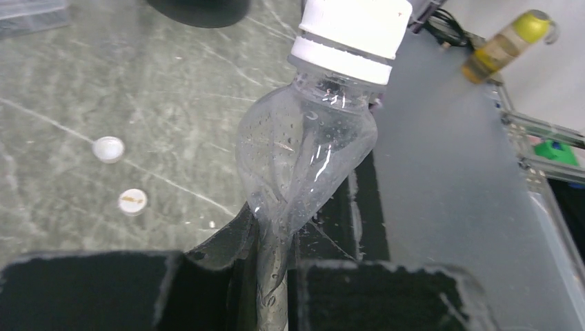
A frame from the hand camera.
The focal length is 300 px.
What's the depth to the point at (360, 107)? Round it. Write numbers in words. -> eight centimetres
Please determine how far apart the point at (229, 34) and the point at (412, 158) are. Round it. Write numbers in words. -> thirty-nine centimetres
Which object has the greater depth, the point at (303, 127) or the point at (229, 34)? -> the point at (229, 34)
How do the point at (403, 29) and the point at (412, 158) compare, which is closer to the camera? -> the point at (403, 29)
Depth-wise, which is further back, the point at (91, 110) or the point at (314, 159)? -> the point at (91, 110)
